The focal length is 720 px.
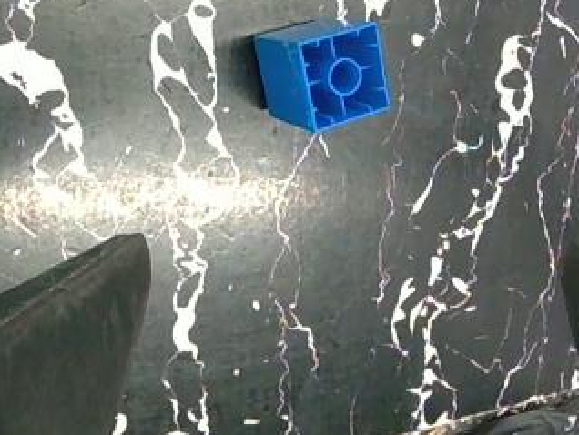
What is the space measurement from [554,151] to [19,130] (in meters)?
0.255

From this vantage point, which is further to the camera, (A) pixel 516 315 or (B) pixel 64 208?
(A) pixel 516 315

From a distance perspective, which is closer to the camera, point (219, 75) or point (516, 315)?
point (219, 75)

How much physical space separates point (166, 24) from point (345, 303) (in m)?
0.145

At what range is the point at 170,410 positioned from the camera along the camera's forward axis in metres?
0.301

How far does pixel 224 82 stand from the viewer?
0.892 ft

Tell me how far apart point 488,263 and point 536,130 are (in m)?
0.072

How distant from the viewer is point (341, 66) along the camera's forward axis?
250mm

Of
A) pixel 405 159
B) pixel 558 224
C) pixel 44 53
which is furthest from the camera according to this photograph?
pixel 558 224

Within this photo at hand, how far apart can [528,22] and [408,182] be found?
0.099 metres

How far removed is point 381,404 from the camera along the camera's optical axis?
353 millimetres

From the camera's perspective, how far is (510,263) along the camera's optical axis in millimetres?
367

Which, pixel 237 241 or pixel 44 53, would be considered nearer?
pixel 44 53

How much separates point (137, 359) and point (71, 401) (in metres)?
0.175

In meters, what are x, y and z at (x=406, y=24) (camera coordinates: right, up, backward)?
(0.051, 0.083, -0.300)

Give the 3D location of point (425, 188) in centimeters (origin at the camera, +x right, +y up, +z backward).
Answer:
(6.3, 1.4, -32.8)

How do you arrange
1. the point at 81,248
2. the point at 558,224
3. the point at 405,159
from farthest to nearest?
the point at 558,224, the point at 405,159, the point at 81,248

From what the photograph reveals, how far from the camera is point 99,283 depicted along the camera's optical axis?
126 mm

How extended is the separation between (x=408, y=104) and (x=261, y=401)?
0.145 meters

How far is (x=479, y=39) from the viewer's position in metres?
0.319

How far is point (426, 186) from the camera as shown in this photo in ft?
1.077

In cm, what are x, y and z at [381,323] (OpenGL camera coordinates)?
(4.4, -4.9, -33.8)

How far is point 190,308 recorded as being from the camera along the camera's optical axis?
29.2 cm
